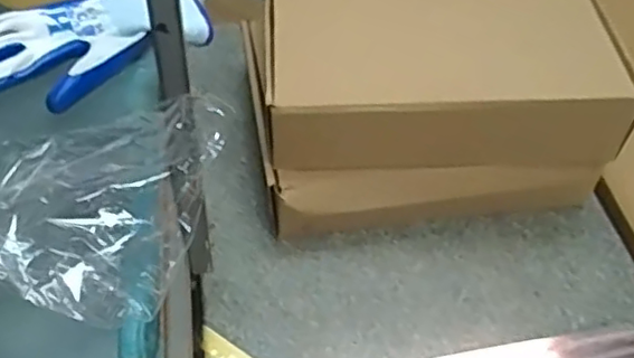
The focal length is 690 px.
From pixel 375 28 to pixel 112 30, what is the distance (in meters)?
0.297

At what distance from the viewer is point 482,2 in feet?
2.301

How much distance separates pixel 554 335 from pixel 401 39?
309 millimetres

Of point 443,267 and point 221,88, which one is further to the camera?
point 221,88

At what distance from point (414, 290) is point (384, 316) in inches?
1.62

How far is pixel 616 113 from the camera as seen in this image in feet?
2.059

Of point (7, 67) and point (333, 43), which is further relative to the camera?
point (333, 43)

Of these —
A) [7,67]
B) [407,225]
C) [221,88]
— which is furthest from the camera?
[221,88]

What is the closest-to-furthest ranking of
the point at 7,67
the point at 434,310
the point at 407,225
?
the point at 7,67 → the point at 434,310 → the point at 407,225

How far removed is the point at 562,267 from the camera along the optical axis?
691 millimetres

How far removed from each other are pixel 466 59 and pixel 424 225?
0.554 feet

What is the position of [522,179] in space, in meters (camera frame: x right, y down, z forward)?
(0.193, 0.001, 0.678)

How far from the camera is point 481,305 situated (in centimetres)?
65.3

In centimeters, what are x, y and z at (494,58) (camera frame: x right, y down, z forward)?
(16.6, -11.3, 67.2)

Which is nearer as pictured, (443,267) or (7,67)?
(7,67)

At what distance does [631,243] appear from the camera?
730mm

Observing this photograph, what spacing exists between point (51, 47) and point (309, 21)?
0.993 ft

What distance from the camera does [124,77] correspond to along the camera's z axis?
1.620 ft

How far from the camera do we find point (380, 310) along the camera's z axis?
65.0cm

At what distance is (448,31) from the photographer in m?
0.695

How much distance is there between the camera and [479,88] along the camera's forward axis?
25.78 inches

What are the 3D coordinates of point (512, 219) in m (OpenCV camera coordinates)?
(0.197, 0.042, 0.726)

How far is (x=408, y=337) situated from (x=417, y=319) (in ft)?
0.069
